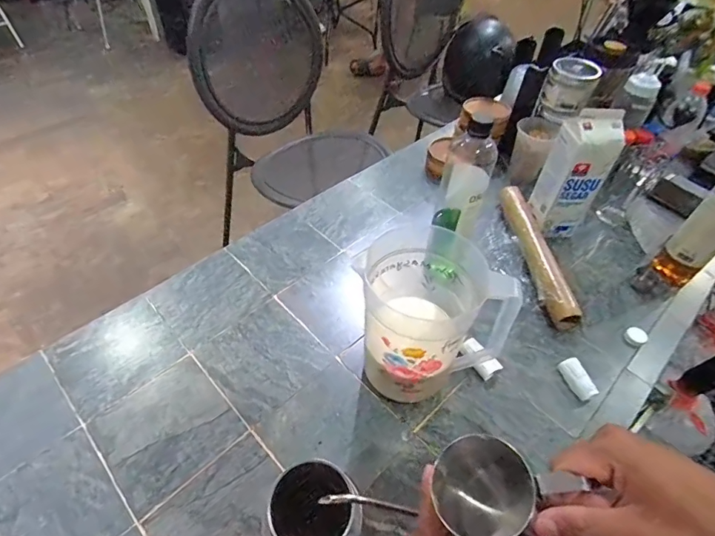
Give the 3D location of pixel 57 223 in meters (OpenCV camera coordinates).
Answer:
(-1.563, -0.230, 2.201)

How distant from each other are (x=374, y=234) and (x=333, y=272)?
0.116m

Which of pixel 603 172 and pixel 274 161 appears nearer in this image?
pixel 603 172

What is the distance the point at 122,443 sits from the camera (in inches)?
20.84

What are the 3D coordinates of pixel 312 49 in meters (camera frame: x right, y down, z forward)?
(-0.133, -0.642, 1.236)

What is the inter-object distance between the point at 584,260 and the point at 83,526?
82.1cm

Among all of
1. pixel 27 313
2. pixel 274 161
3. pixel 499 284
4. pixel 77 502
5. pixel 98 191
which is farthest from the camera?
pixel 98 191

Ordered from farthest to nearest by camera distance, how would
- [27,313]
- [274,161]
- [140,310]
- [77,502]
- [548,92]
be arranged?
[27,313]
[274,161]
[548,92]
[140,310]
[77,502]

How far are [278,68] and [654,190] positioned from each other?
101.7 cm

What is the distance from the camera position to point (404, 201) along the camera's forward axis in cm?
83.7

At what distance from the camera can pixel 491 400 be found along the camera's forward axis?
0.575 meters

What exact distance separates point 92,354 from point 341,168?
1.077 m

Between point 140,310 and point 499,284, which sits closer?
point 499,284

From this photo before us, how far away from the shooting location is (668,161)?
2.877 feet

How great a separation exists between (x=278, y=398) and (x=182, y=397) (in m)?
0.129

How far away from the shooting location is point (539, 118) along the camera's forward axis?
86.8 centimetres

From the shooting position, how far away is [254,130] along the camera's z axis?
4.026 feet

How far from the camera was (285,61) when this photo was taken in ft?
4.070

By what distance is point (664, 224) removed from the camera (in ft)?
2.659

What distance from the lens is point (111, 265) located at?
2005mm

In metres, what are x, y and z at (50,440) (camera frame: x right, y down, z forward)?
(-0.385, 0.216, 0.532)

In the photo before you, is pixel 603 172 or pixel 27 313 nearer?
pixel 603 172

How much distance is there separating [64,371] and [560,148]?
831mm
